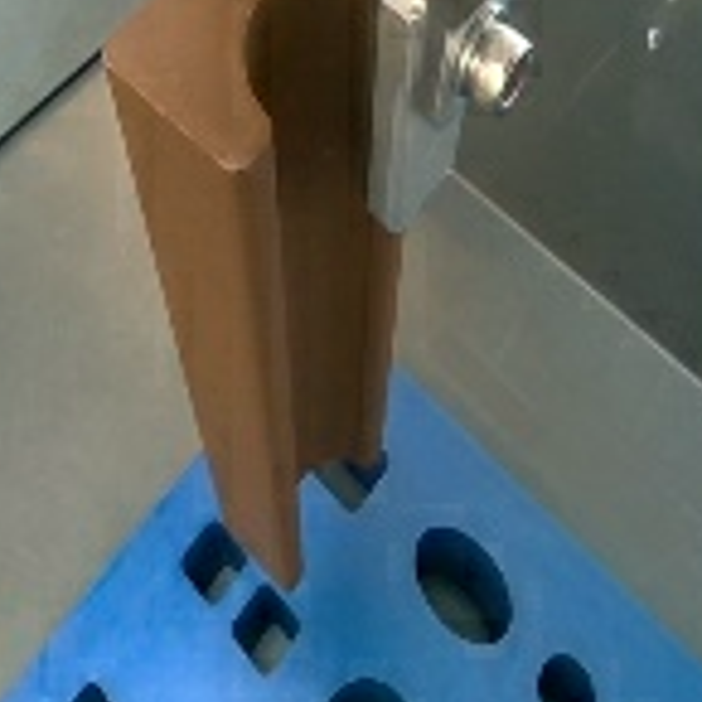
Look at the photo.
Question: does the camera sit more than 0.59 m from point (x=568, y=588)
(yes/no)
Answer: No.

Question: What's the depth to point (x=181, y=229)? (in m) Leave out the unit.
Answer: 0.124

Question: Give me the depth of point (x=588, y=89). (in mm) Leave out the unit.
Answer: 401

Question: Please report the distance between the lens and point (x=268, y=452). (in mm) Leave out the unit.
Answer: 163

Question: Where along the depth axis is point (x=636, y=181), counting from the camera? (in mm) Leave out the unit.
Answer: 405

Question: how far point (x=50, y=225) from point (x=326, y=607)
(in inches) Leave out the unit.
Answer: 10.5

